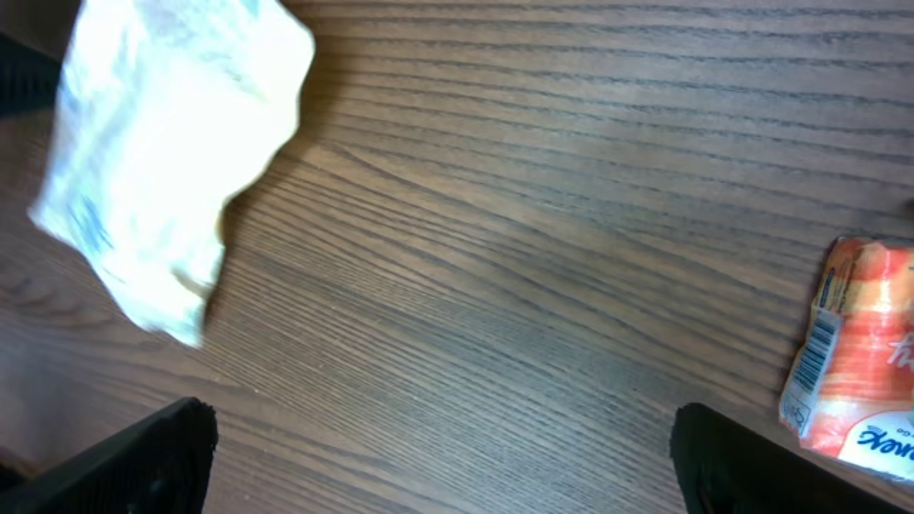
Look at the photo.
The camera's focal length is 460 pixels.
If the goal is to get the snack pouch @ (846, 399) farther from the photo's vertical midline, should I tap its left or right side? Left.
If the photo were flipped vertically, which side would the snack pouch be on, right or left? Right.
